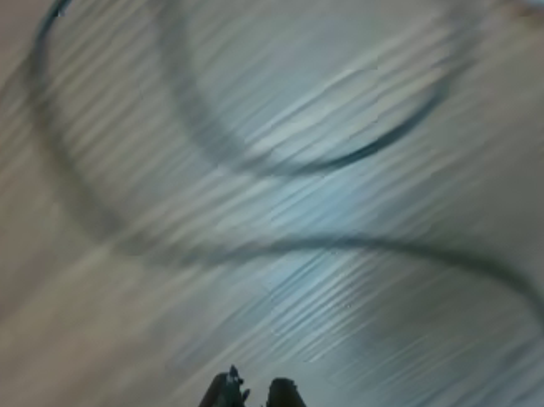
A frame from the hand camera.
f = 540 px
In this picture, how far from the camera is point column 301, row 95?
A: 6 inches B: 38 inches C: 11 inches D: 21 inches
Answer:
C
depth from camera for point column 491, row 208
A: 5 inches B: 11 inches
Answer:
B
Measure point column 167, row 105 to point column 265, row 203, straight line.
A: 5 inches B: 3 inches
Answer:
B
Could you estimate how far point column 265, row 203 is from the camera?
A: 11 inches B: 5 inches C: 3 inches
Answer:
A
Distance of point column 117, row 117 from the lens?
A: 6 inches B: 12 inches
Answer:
B
